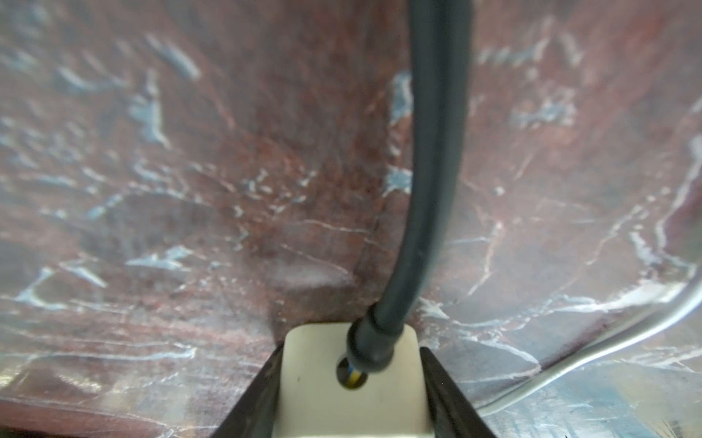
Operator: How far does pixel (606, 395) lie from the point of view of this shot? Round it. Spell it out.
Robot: sixteen centimetres
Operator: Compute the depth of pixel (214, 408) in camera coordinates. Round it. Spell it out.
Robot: thirteen centimetres
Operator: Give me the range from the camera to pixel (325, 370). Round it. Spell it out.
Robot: eight centimetres
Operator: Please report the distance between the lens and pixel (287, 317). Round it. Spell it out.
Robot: eight centimetres
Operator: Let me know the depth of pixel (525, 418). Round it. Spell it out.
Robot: eighteen centimetres
